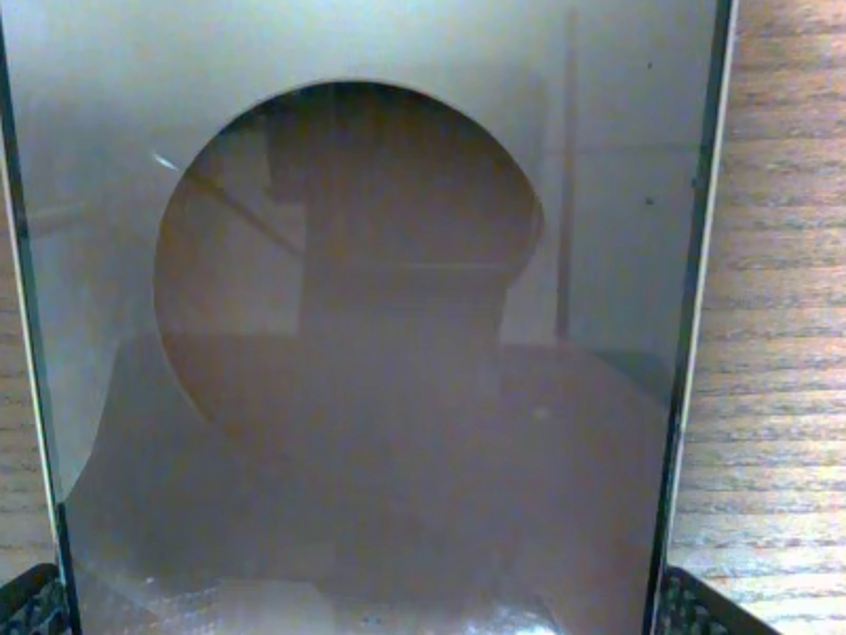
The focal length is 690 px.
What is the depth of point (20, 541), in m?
0.10
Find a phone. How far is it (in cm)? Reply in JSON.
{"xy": [361, 186], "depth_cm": 8.0}
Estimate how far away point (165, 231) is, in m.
0.08
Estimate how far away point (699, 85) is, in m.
0.08
